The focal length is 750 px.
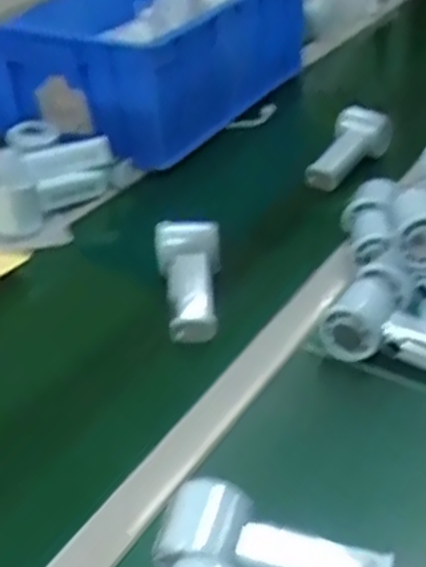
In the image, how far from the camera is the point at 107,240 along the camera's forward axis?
3.636 ft

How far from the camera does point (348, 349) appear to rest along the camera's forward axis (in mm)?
674

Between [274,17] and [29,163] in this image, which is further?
[274,17]

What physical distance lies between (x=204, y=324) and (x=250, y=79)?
65.9 cm

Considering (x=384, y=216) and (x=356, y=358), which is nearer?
(x=356, y=358)

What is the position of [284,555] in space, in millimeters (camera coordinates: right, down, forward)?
(47, 180, 478)

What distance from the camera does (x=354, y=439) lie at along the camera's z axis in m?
0.681

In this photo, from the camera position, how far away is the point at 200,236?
779 millimetres

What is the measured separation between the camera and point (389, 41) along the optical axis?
2449 mm

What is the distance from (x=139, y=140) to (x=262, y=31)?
402mm

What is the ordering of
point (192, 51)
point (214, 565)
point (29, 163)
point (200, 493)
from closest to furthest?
1. point (214, 565)
2. point (200, 493)
3. point (29, 163)
4. point (192, 51)

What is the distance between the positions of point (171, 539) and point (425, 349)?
297mm

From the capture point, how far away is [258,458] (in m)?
0.712

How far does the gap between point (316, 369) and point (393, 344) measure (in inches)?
3.08

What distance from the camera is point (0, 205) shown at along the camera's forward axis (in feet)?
2.880

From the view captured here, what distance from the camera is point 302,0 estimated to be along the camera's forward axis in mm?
1461

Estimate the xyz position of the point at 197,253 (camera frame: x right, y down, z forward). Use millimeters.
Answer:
(-15, -30, 774)

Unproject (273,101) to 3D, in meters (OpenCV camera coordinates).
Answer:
(0.102, -0.298, 1.272)

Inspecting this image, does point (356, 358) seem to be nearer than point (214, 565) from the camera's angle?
No

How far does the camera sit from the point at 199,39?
1096 millimetres

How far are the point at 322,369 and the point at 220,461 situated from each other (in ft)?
0.453

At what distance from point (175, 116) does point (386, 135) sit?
291 millimetres

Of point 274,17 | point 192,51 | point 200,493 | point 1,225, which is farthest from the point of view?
point 274,17
